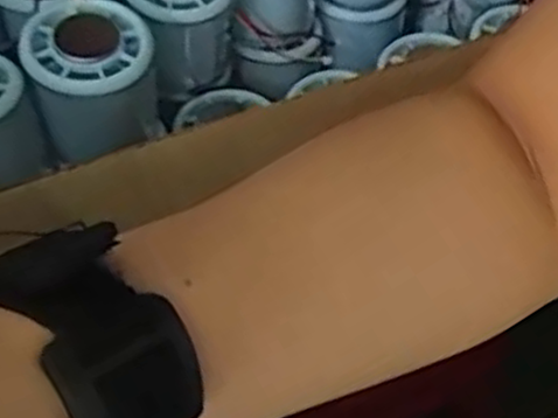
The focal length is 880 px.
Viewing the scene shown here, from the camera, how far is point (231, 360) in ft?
0.716

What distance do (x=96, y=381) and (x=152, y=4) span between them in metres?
0.308

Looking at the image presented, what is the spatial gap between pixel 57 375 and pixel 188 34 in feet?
1.010

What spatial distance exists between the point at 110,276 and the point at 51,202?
203 mm

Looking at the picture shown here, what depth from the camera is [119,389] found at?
180 mm

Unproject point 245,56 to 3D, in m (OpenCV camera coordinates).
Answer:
(-0.019, -0.086, 0.518)

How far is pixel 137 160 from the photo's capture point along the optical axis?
386 millimetres

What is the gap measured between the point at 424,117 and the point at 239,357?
0.112 m

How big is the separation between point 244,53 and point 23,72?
15.2 centimetres

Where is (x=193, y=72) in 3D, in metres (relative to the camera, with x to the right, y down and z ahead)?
(-0.045, -0.072, 0.483)

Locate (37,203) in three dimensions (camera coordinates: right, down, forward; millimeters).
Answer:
(-102, -2, 380)

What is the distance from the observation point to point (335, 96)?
1.371 feet

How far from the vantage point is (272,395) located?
23.6 cm

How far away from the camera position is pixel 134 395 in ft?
0.599

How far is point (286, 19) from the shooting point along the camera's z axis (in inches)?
20.26

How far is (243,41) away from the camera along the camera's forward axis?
0.511 m

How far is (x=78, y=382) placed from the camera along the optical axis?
6.80 inches

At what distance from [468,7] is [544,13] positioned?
0.849 ft
